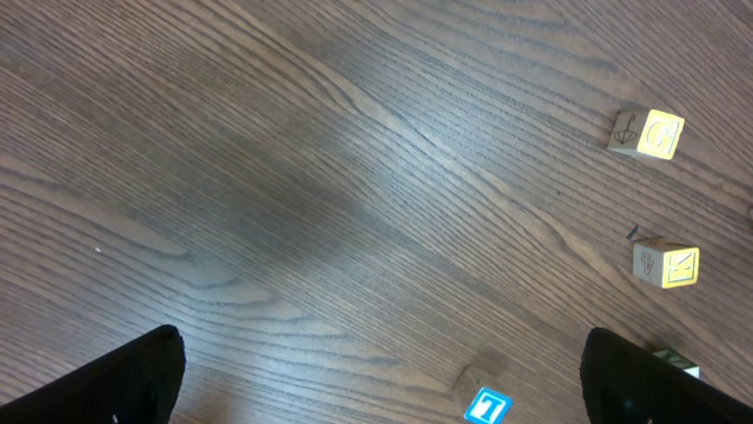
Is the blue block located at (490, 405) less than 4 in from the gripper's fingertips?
No
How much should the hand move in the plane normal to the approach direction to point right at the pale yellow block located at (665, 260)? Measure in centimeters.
Right 22.0 cm, down 8.8 cm
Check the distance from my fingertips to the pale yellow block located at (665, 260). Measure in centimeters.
roughly 29.4 cm
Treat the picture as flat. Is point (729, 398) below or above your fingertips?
Below
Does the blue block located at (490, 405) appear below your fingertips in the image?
Yes
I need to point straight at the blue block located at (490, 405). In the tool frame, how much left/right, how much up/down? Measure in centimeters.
Right 8.7 cm, down 19.2 cm
